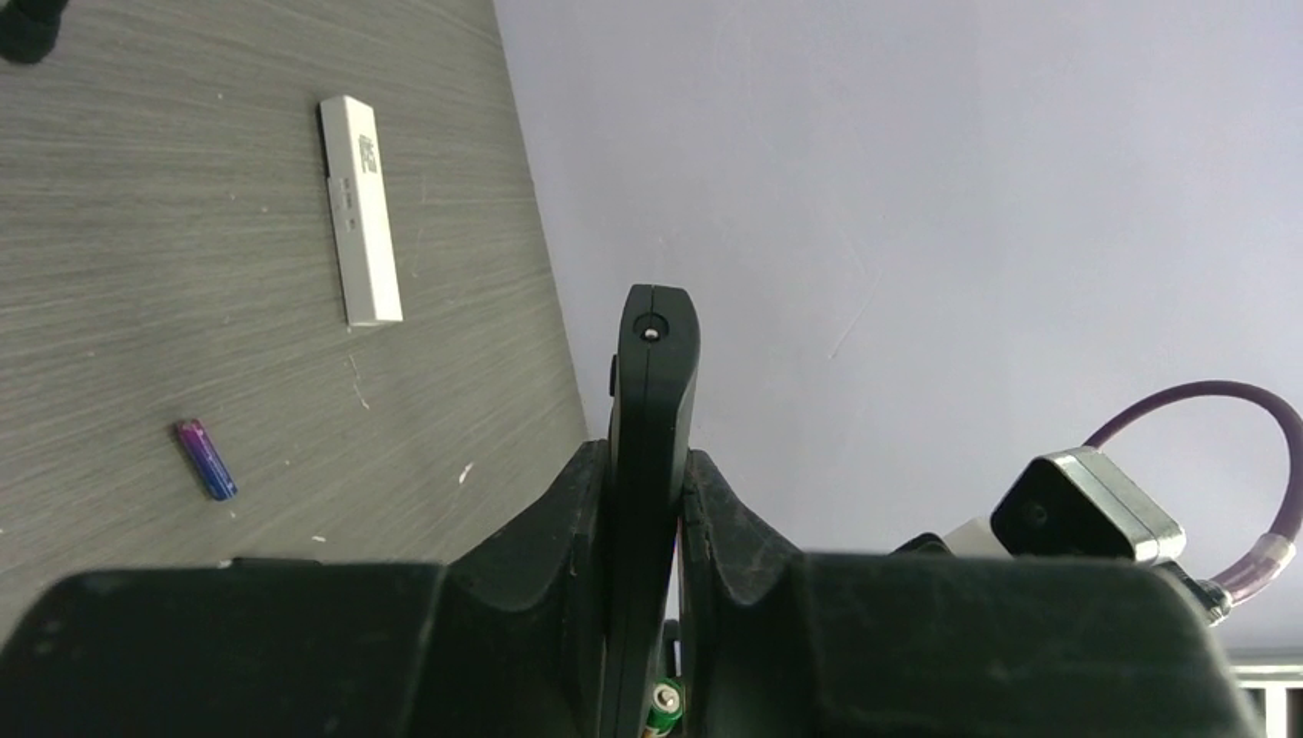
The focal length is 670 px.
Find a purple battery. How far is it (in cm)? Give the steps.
Location: (192, 437)
Endpoints: (184, 420), (227, 498)
Size in the image = √((227 − 184)² + (498 − 420)²) = 89 px
Actual size ≈ 4.5 cm
Depth = focal length × actual size ÷ size in the image = 670 × 4.5 ÷ 89 = 33.9 cm
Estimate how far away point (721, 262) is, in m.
0.787
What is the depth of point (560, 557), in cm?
8.1
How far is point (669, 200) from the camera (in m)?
0.781
